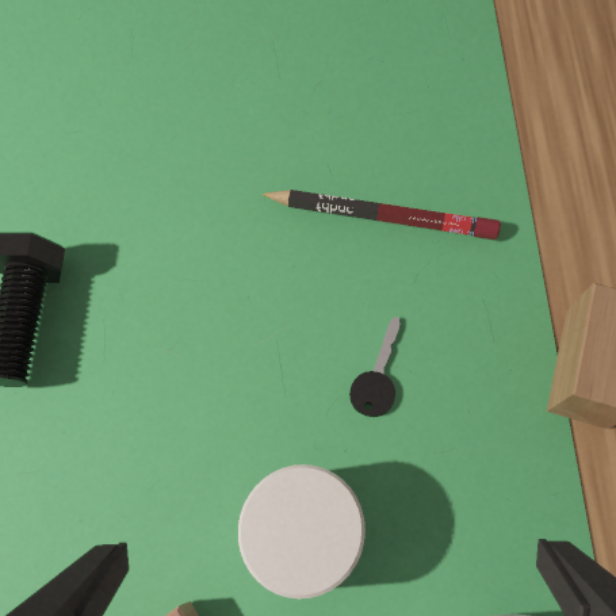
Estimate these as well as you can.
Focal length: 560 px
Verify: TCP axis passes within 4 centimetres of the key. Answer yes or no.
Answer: Yes
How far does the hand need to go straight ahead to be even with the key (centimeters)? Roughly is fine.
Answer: 16 centimetres
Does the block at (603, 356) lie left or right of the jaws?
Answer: Right
